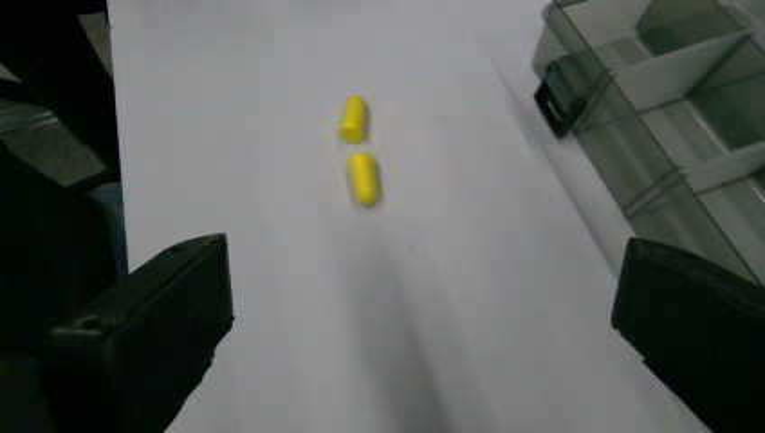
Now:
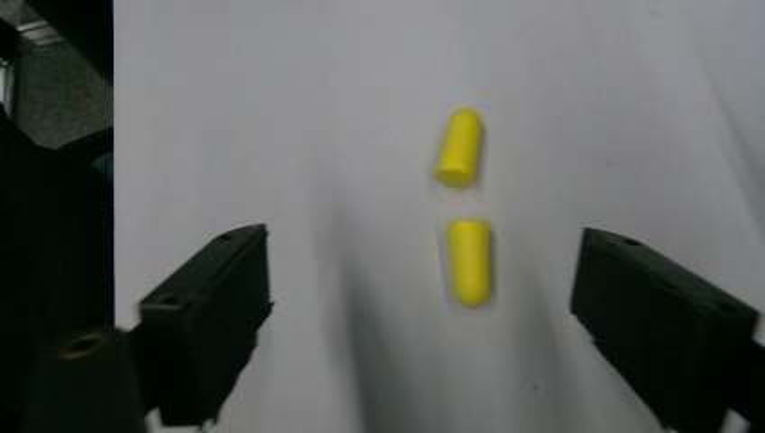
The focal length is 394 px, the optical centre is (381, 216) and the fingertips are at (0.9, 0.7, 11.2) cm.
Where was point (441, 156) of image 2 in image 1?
[341, 123]
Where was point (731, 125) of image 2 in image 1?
[511, 94]
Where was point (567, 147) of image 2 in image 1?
[419, 112]
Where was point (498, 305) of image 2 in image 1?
[386, 206]
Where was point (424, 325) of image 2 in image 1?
[340, 224]
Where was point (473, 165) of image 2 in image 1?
[362, 126]
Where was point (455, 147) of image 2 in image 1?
[349, 116]
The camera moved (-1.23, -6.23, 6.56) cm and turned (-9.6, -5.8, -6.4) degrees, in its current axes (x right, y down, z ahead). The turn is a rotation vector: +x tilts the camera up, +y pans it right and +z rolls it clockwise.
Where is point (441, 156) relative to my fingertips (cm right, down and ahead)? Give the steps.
In image 1: (341, 123)
Lens distortion: small
Without the rotation = (341, 123) rotated by (9.6, 5.8, 6.4) degrees = (395, 48)
Shift in y = 48 - 156 = -108 px
Pixels from centre = 48 - 216 = -168 px
Depth = (focal length · move down - pixels from centre · move ahead) / shift = (394 · (-6.23) - (-168) · 6.56) / (-108) = (-2454.62 - (-1102.08)) / (-108) = -1352.54 / (-108) = 12.5 cm
Right of the camera = (x - centre x) · depth / focal length = (441 - 381) · 12.5 / 394 = 1.9 cm
Down from the camera = (y - centre y) · depth / focal length = (156 - 216) · 12.5 / 394 = -1.9 cm
Offset = (right, down, depth) - fingertips = (1.9, -1.9, 12.5) - (0.9, 0.7, 11.2) = (1.0, -2.6, 1.3) cm
If I closed now, would that point be between the fingertips? no
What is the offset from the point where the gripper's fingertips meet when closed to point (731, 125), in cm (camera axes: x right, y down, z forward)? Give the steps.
In image 1: (511, 94)
Lens distortion: small
Without the rotation = (511, 94) rotated by (9.6, 5.8, 6.4) degrees = (586, 30)
Shift in x = 586 - 731 = -145 px
Pixels from centre = 586 - 381 = 205 px
Depth = (focal length · move right - pixels from centre · move ahead) / shift = (394 · (-1.23) - 205 · 6.56) / (-145) = (-484.62 - 1344.8) / (-145) = -1829.42 / (-145) = 12.6 cm
Right of the camera = (x - centre x) · depth / focal length = (731 - 381) · 12.6 / 394 = 11.2 cm
Down from the camera = (y - centre y) · depth / focal length = (125 - 216) · 12.6 / 394 = -2.9 cm
Offset = (right, down, depth) - fingertips = (11.2, -2.9, 12.6) - (0.9, 0.7, 11.2) = (10.3, -3.6, 1.4) cm
If I closed now, would that point be between the fingertips? no
